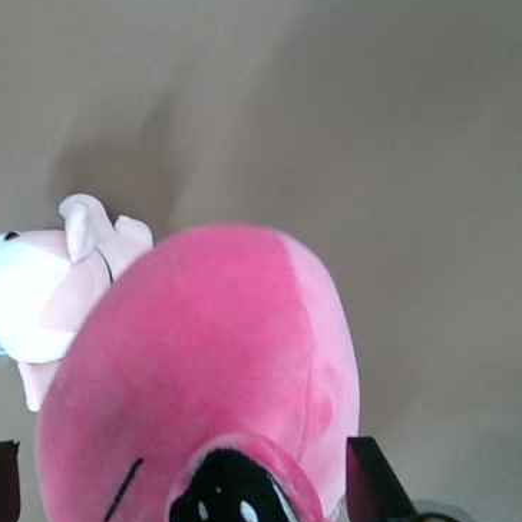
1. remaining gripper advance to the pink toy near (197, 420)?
0.7 cm
